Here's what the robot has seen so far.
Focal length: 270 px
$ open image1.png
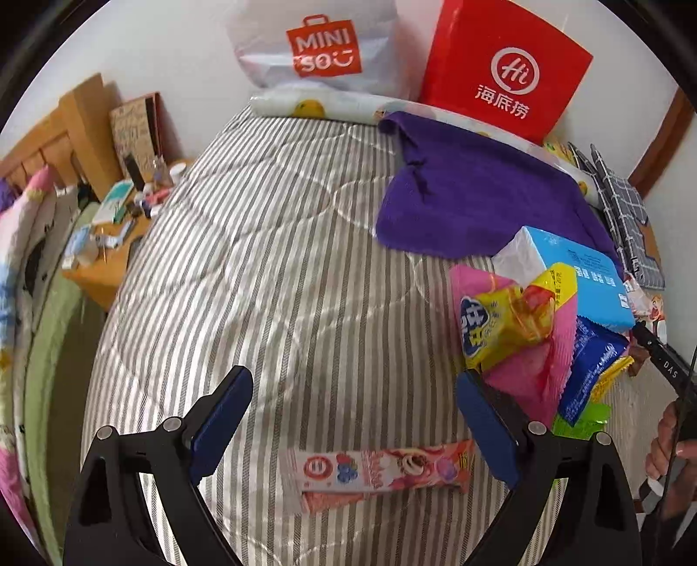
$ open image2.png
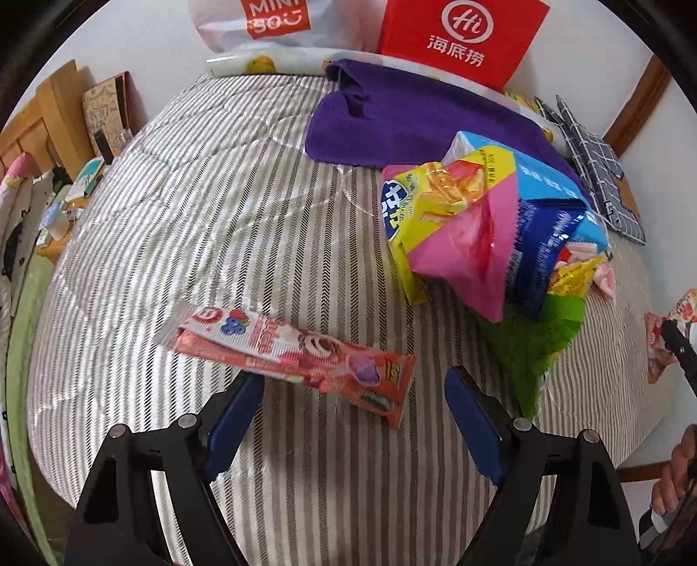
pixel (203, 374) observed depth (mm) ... 118
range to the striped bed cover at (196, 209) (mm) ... 160
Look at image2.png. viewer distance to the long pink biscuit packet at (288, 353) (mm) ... 105
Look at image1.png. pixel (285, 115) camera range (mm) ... 302
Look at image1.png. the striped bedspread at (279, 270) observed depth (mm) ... 193
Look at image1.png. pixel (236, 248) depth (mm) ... 198
